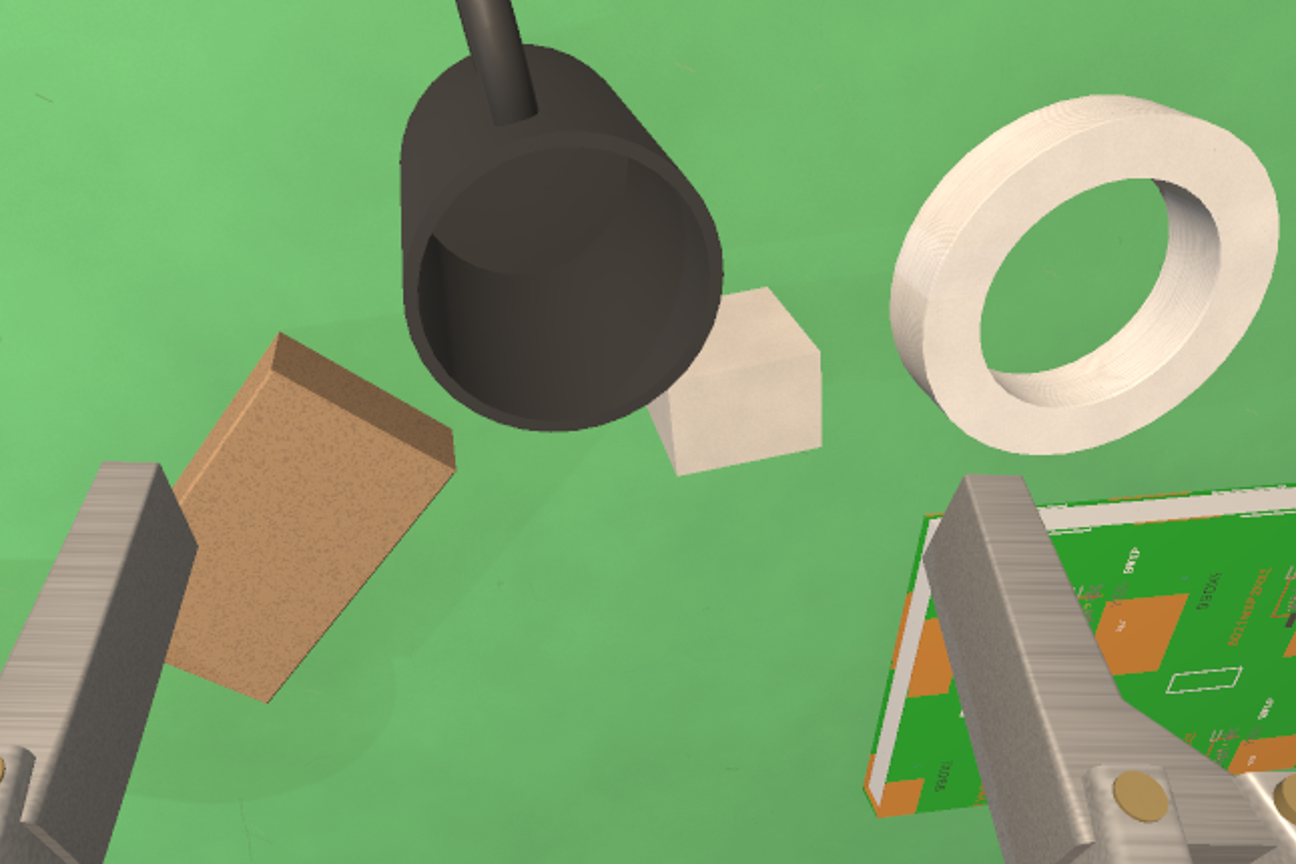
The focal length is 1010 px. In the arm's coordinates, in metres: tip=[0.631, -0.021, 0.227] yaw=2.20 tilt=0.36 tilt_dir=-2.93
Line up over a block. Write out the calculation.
Block: pixel (743, 389)
Where the gripper would land: (467, 137)
Offset right in the image ~ 0.072 m
Offset up in the image ~ -0.061 m
Image right, in the arm's axes = (cos(yaw), sin(yaw)) = (cos(2.20), sin(2.20)) = (-0.589, 0.808)
Image up, in the arm's axes = (-sin(yaw), cos(yaw)) = (-0.808, -0.589)
Move = offset right * image right + offset up * image up = 0.072 * (-0.589, 0.808) + (-0.061) * (-0.808, -0.589) = (0.007, 0.094) m
Goal = tip + move = (0.631, -0.021) + (0.007, 0.094) = (0.638, 0.073) m
Distance to move = sqrt(0.007**2 + 0.094**2) = 0.094 m
Lined up to begin with (within 0.02 m)? 0.094 >= 0.02, so no
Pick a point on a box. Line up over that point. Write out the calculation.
Box: pixel (295, 512)
Where the gripper would land: (467, 137)
Offset right in the image ~ -0.056 m
Offset up in the image ~ -0.106 m
Image right, in the arm's axes = (cos(yaw), sin(yaw)) = (cos(2.20), sin(2.20)) = (-0.589, 0.808)
Image up, in the arm's axes = (-sin(yaw), cos(yaw)) = (-0.808, -0.589)
Move = offset right * image right + offset up * image up = -0.056 * (-0.589, 0.808) + (-0.106) * (-0.808, -0.589) = (0.119, 0.017) m
Goal = tip + move = (0.631, -0.021) + (0.119, 0.017) = (0.750, -0.004) m
Distance to move = sqrt(0.119**2 + 0.017**2) = 0.120 m
Lined up to begin with (within 0.02 m)? 0.120 >= 0.02, so no
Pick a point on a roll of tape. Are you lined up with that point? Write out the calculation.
Roll of tape: pixel (1156, 337)
Where the gripper would land: (467, 137)
Offset right in the image ~ 0.222 m
Offset up in the image ~ -0.069 m
Image right, in the arm's axes = (cos(yaw), sin(yaw)) = (cos(2.20), sin(2.20)) = (-0.589, 0.808)
Image up, in the arm's axes = (-sin(yaw), cos(yaw)) = (-0.808, -0.589)
Move = offset right * image right + offset up * image up = 0.222 * (-0.589, 0.808) + (-0.069) * (-0.808, -0.589) = (-0.075, 0.220) m
Goal = tip + move = (0.631, -0.021) + (-0.075, 0.220) = (0.556, 0.199) m
Distance to move = sqrt((-0.075)**2 + 0.220**2) = 0.232 m
Lined up (within 0.02 m)? 0.232 >= 0.02, so no
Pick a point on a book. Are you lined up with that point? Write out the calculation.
Book: pixel (1184, 630)
Where the gripper would land: (467, 137)
Offset right in the image ~ 0.278 m
Offset up in the image ~ -0.200 m
Image right, in the arm's axes = (cos(yaw), sin(yaw)) = (cos(2.20), sin(2.20)) = (-0.589, 0.808)
Image up, in the arm's axes = (-sin(yaw), cos(yaw)) = (-0.808, -0.589)
Move = offset right * image right + offset up * image up = 0.278 * (-0.589, 0.808) + (-0.200) * (-0.808, -0.589) = (-0.002, 0.342) m
Goal = tip + move = (0.631, -0.021) + (-0.002, 0.342) = (0.629, 0.321) m
Distance to move = sqrt((-0.002)**2 + 0.342**2) = 0.342 m
Lined up (within 0.02 m)? 0.342 >= 0.02, so no
